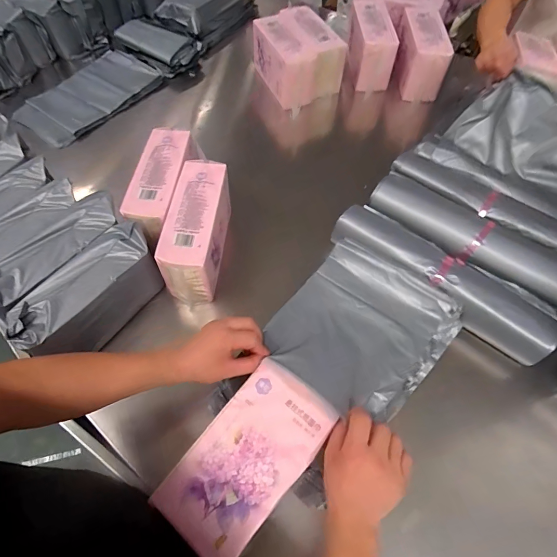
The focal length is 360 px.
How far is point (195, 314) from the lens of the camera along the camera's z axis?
0.736 metres

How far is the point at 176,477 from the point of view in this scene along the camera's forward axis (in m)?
0.459

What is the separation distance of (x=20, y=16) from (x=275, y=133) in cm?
82.2

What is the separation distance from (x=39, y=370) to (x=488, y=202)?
0.810m

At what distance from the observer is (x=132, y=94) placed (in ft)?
3.336

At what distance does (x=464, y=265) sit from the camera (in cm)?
67.0

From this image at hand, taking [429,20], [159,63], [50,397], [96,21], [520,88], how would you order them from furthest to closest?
1. [96,21]
2. [159,63]
3. [429,20]
4. [520,88]
5. [50,397]

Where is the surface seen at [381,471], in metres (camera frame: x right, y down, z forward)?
(0.115, 0.219, 0.418)

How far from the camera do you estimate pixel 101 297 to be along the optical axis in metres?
0.560

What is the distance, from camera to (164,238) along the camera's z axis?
24.29 inches

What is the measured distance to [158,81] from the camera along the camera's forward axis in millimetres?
1048

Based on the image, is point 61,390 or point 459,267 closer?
point 61,390

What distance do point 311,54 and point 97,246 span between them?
29.07 inches

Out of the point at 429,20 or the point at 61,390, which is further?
the point at 429,20

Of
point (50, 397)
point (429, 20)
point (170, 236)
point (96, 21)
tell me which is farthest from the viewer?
point (96, 21)

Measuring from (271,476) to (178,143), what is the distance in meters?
0.617

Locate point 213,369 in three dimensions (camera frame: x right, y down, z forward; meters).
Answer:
(-0.089, 0.123, 0.487)

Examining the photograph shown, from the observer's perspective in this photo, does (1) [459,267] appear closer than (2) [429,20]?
Yes

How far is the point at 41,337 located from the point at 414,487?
3.178ft

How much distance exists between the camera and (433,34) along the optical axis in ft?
3.076

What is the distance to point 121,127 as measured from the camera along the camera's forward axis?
1120 millimetres

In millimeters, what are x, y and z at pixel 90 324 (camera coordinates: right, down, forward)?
(-306, 75, 571)

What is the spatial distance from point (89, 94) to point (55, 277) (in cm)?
74.9
